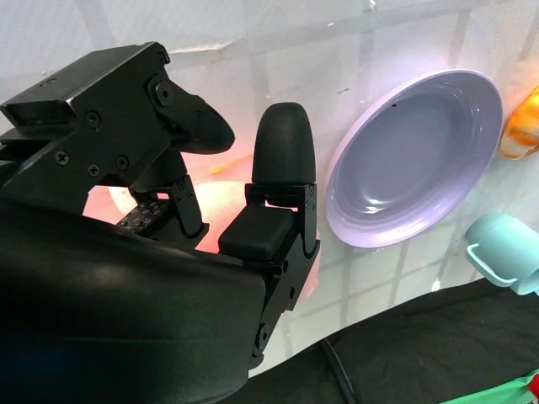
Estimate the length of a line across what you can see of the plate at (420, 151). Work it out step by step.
Actual size ≈ 18.8 cm
Edge pixels: (334, 234), (489, 79)
Apparent size = √((489 − 334)² + (234 − 79)²) = 219 px
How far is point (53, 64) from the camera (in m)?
0.188
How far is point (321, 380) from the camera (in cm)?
77.3
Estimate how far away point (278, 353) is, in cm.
51.8
